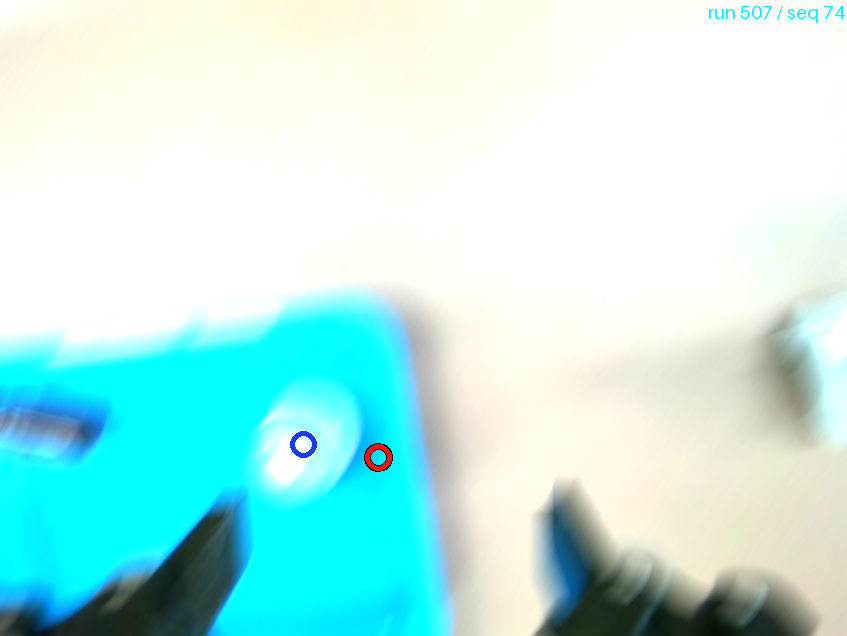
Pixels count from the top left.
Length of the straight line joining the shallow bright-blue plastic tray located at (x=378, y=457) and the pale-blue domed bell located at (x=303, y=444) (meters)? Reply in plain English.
The real-world distance between the shallow bright-blue plastic tray located at (x=378, y=457) and the pale-blue domed bell located at (x=303, y=444) is approximately 0.058 m.
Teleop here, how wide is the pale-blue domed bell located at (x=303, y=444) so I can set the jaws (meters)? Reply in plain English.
The pale-blue domed bell located at (x=303, y=444) measures 0.064 m across.
